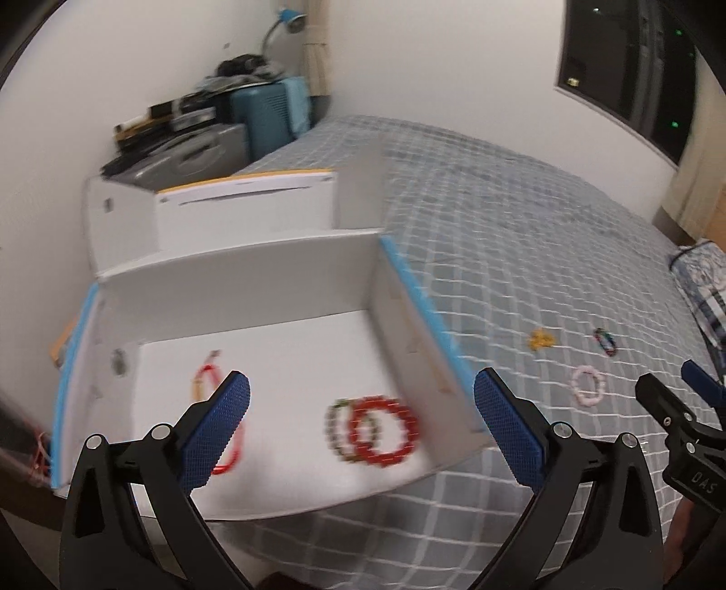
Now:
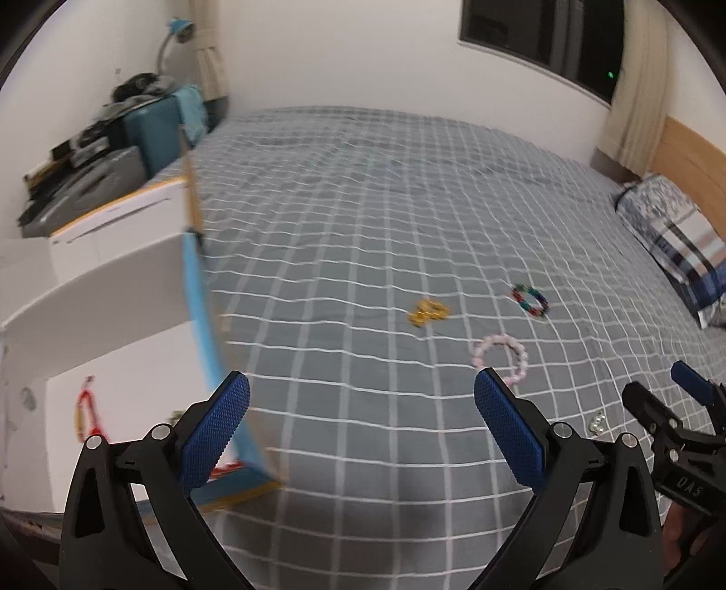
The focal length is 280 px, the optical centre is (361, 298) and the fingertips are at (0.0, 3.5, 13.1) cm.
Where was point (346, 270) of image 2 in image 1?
[480, 293]
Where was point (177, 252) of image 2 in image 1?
[372, 250]
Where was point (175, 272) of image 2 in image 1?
[361, 267]
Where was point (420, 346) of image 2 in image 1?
[535, 365]
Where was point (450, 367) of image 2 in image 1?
[556, 384]
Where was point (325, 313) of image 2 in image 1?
[470, 328]
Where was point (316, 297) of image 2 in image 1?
[463, 313]
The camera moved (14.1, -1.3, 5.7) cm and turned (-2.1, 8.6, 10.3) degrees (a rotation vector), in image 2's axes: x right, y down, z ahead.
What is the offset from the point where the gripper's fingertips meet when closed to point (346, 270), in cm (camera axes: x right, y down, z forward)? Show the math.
In image 1: (480, 293)
Lens distortion: too large to triangulate
Depth ≈ 38.0 cm
Right of the camera = (x − centre x) × depth ÷ focal length = (346 − 361) × 38.0 ÷ 280 = -2.0 cm
Down from the camera = (y − centre y) × depth ÷ focal length = (270 − 298) × 38.0 ÷ 280 = -3.8 cm
Offset = (right, down, depth) − fingertips = (-2.0, -3.8, 38.0) − (0.0, 3.5, 13.1) = (-2.0, -7.3, 24.9) cm
Would closing now pinch that exact spot? no
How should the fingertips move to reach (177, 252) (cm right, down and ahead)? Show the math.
In image 1: (372, 250)
Lens distortion: too large to triangulate
Depth ≈ 24.2 cm
Right of the camera ≈ -19.0 cm
Down from the camera ≈ -4.8 cm
Offset = (right, down, depth) − fingertips = (-19.0, -4.8, 24.2) − (0.0, 3.5, 13.1) = (-19.0, -8.3, 11.1) cm
Would closing now pinch that exact spot? no
